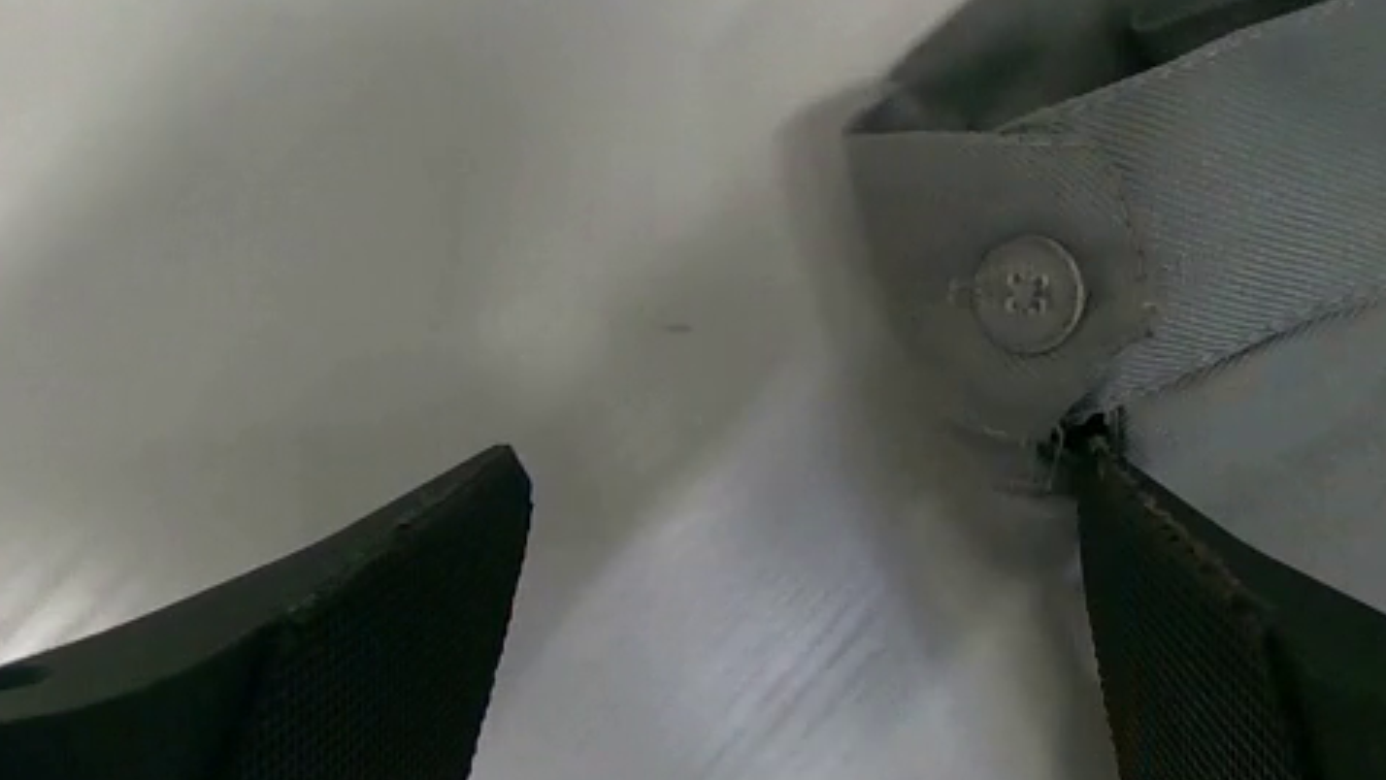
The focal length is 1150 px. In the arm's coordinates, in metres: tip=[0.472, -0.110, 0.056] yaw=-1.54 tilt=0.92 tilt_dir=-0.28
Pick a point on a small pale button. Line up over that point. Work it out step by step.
Small pale button: at (1026, 289)
Where the gripper would land: (721, 442)
Offset right in the picture ≈ 0.032 m
Offset up in the picture ≈ 0.024 m
Picture right, in the arm's axes = (cos(yaw), sin(yaw)) = (cos(-1.54), sin(-1.54)) = (0.031, -1.000)
Picture up, in the arm's axes = (-sin(yaw), cos(yaw)) = (1.000, 0.031)
Move = offset right × picture right + offset up × picture up = 0.032 × (0.031, -1.000) + 0.024 × (1.000, 0.031) = (0.025, -0.031) m
New position = tip + move = (0.472, -0.110) + (0.025, -0.031) = (0.497, -0.141) m
Distance to move = √(0.025² + (-0.031)²) = 0.040 m
Already lined up (within 0.02 m)? 0.040 ≥ 0.02, so no
